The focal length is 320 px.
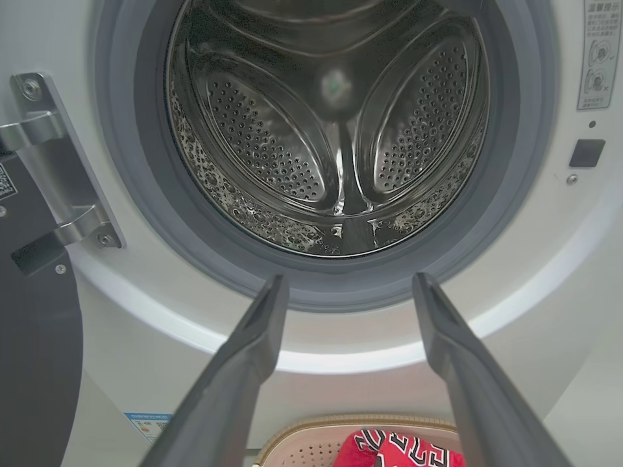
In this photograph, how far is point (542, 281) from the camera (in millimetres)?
272

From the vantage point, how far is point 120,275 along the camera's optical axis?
31.4 cm

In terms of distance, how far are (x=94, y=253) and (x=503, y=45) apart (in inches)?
14.44

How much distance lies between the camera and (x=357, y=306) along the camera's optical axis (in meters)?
0.323

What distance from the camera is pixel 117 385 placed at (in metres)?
0.395

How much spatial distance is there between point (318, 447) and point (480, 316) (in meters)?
0.283

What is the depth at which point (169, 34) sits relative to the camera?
9.76 inches

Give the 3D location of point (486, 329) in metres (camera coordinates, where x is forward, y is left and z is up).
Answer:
(0.307, -0.182, -0.100)

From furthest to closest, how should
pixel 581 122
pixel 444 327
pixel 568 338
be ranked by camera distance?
pixel 568 338, pixel 581 122, pixel 444 327

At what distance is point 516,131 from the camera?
0.218m

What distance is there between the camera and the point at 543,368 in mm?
331

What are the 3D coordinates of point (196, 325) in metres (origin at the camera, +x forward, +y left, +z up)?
(0.340, 0.119, -0.097)

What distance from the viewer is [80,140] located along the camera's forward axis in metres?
0.251

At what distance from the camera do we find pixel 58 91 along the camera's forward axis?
0.758ft

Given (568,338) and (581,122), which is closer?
(581,122)

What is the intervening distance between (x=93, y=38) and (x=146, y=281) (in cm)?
19.9

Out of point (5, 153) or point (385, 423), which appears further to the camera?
point (385, 423)

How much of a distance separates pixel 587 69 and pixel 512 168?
0.257ft

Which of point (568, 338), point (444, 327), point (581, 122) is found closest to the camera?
point (444, 327)

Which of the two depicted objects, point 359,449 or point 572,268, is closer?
point 572,268

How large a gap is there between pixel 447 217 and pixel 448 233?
0.014 meters

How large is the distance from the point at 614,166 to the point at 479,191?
9.9 cm

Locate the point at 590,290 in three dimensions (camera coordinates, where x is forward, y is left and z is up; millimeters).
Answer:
(271, -270, -54)
